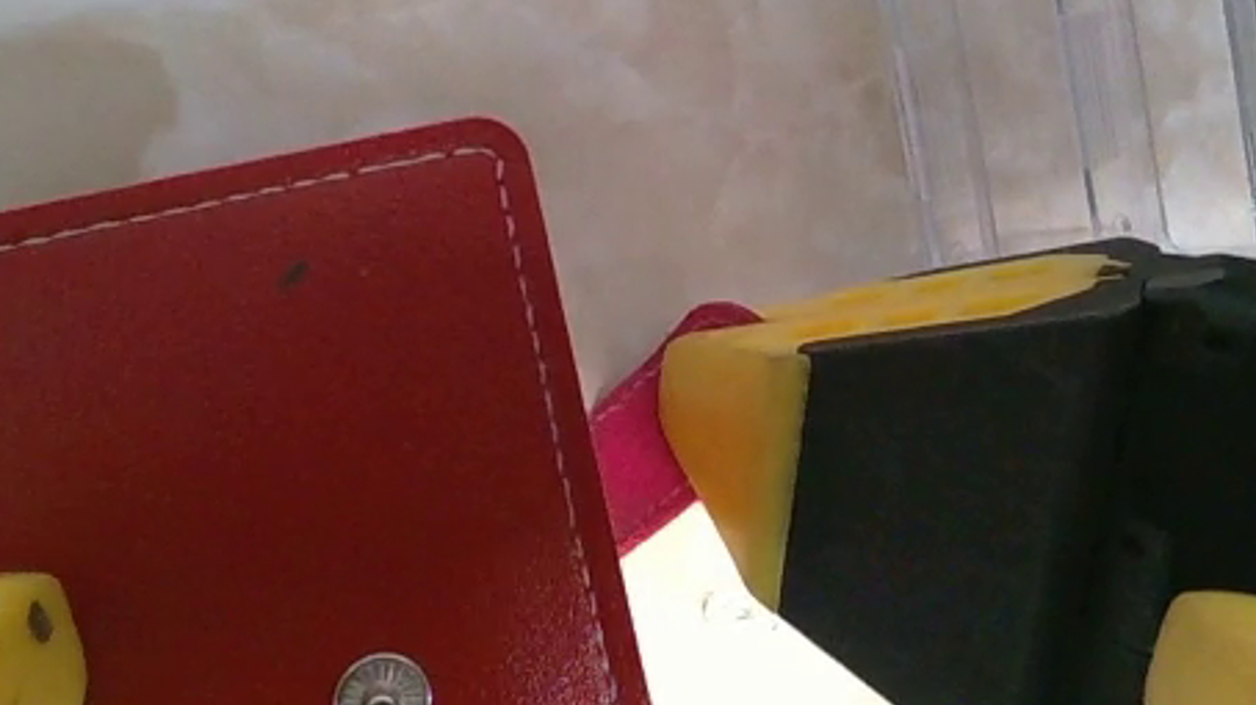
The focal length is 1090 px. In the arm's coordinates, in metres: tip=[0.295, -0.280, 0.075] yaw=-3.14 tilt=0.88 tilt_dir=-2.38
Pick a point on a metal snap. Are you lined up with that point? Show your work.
Metal snap: at (383, 700)
Going straight down, the gripper lands at: (467, 592)
Offset right in the image ~ -0.007 m
Offset up in the image ~ -0.011 m
Image right, in the arm's axes = (cos(yaw), sin(yaw)) = (cos(-3.14), sin(-3.14)) = (-1.000, -0.002)
Image up, in the arm's axes = (-sin(yaw), cos(yaw)) = (0.002, -1.000)
Move = offset right * image right + offset up * image up = -0.007 * (-1.000, -0.002) + (-0.011) * (0.002, -1.000) = (0.007, 0.011) m
Goal = tip + move = (0.295, -0.280) + (0.007, 0.011) = (0.302, -0.269) m
Distance to move = sqrt(0.007**2 + 0.011**2) = 0.013 m
Lined up (within 0.02 m)? 0.013 < 0.02, so yes
